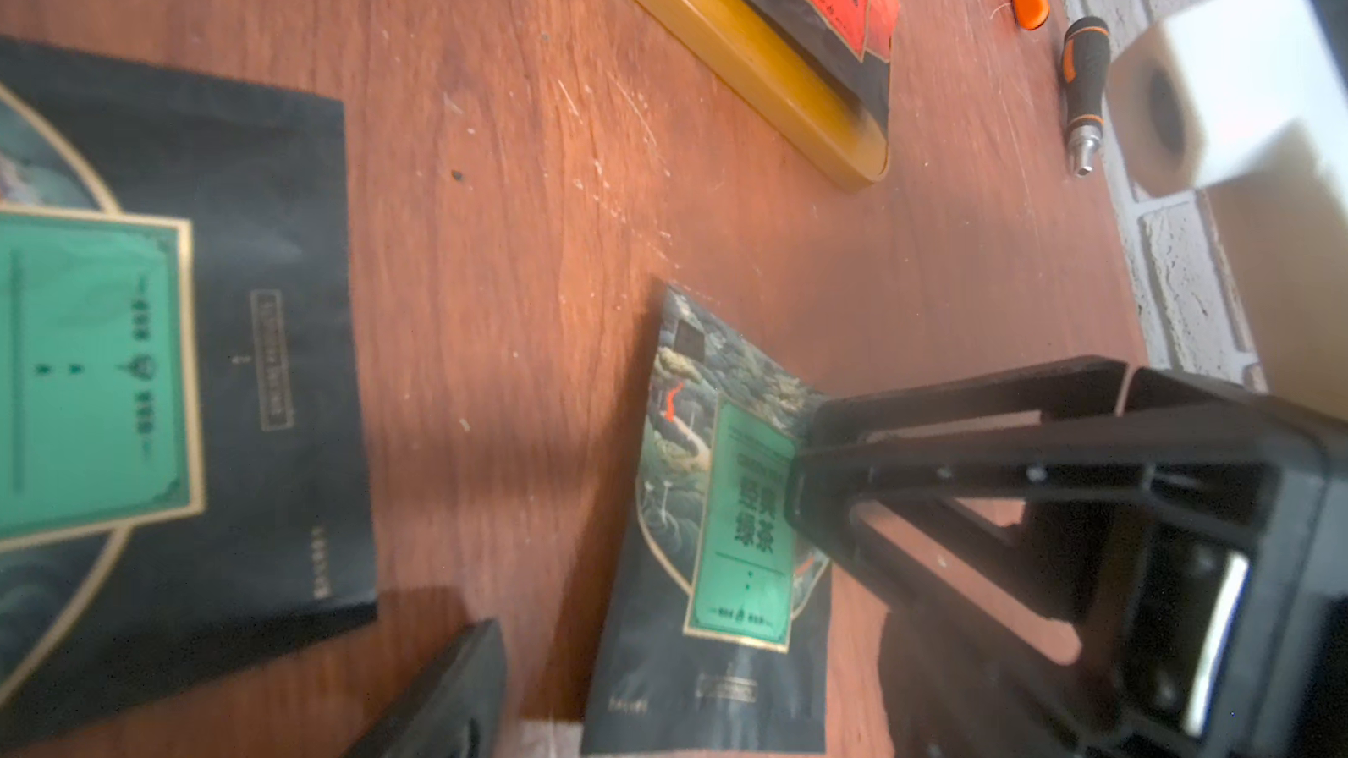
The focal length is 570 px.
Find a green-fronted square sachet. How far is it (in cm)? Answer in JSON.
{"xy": [45, 317], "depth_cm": 6.9}
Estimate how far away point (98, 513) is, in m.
0.069
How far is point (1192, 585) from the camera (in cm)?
9.5
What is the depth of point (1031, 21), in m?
0.416
